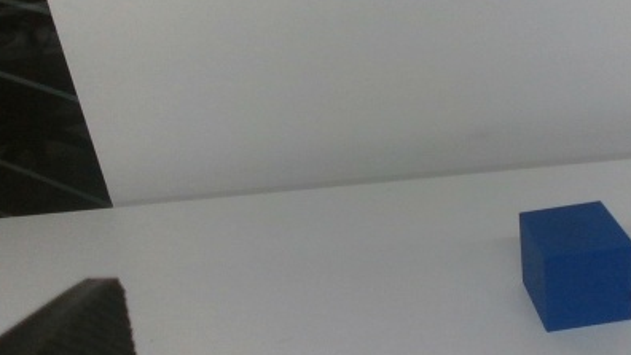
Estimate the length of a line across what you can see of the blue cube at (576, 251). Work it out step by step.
Actual size ≈ 6.9 cm
Opposite edges: (569, 205), (587, 325)
Size in pixels = √((587 - 569)² + (325 - 205)²) = 121 px
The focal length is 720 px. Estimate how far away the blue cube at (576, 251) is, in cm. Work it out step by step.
Depth = focal length · actual size / size in pixels = 720 · 6.9 / 121 = 41.1 cm
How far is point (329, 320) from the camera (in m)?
0.433
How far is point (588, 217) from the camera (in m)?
0.418
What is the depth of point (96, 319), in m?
0.098
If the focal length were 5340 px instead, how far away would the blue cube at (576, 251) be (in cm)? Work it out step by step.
Depth = focal length · actual size / size in pixels = 5340 · 6.9 / 121 = 304.5 cm
